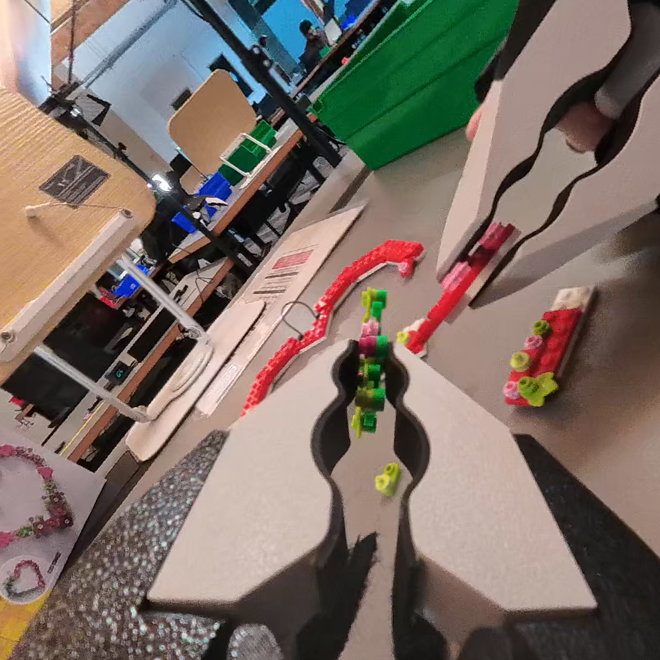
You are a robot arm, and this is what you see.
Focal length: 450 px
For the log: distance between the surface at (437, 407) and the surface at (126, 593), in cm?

6.8

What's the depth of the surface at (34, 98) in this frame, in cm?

564.8

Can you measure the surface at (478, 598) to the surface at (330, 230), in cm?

52.1

